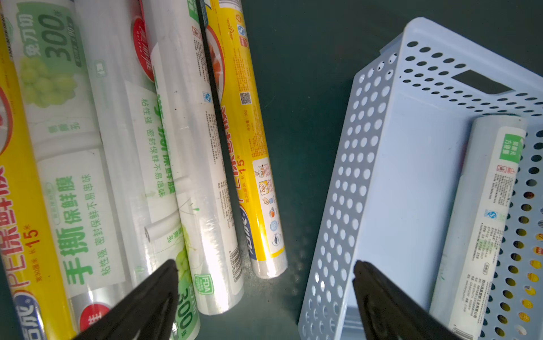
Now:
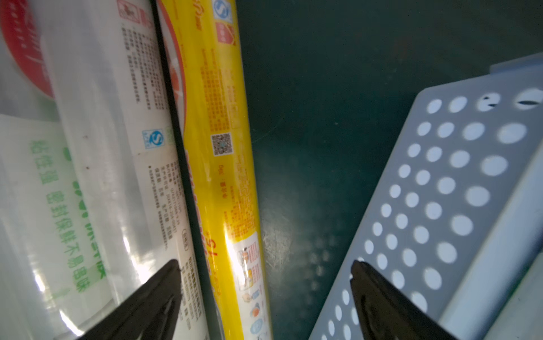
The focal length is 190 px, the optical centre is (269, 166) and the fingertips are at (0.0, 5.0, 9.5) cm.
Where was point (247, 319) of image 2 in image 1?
[267, 217]
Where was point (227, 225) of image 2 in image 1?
[251, 148]
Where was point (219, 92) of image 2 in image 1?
[243, 70]
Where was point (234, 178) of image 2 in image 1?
[253, 118]
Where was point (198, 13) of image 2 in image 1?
[231, 32]
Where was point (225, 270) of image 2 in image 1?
[251, 179]
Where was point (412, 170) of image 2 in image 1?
[356, 115]
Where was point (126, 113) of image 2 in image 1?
[195, 80]
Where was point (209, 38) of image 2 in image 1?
[237, 43]
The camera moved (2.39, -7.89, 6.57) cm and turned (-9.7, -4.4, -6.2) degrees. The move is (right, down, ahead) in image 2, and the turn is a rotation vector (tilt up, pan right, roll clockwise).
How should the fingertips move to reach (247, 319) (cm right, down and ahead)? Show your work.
Match in image 1: (267, 217)
Lens distortion: small
Corrected for the turn = (267, 217) rotated by (9.7, 4.4, 6.2) degrees = (278, 184)
Disparity in y = 184 - 319 = -135 px
Pixels from centre = 184 - 166 = 18 px
Depth = (focal length · move down - pixels from centre · move ahead) / disparity = (190 · (-7.89) - 18 · 6.57) / (-135) = (-1499.1 - 118.26) / (-135) = -1617.36 / (-135) = 12.0 cm
Right of the camera ≈ -1.4 cm
Down from the camera ≈ 9.0 cm
Offset = (right, down, depth) - fingertips = (-1.4, 9.0, 12.0) - (0.0, 5.0, 9.5) = (-1.4, 4.0, 2.5) cm
If I closed now, would that point be between the fingertips? no
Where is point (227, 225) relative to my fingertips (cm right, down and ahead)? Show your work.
Match in image 1: (251, 148)
Lens distortion: small
Corrected for the turn = (251, 148) rotated by (9.7, 4.4, 6.2) degrees = (269, 114)
Disparity in y = 114 - 225 = -111 px
Pixels from centre = 114 - 166 = -52 px
Depth = (focal length · move down - pixels from centre · move ahead) / disparity = (190 · (-7.89) - (-52) · 6.57) / (-111) = (-1499.1 - (-341.64)) / (-111) = -1157.46 / (-111) = 10.4 cm
Right of the camera ≈ -2.3 cm
Down from the camera ≈ 3.0 cm
Offset = (right, down, depth) - fingertips = (-2.3, 3.0, 10.4) - (0.0, 5.0, 9.5) = (-2.3, -2.0, 0.9) cm
If I closed now, would that point be between the fingertips? no
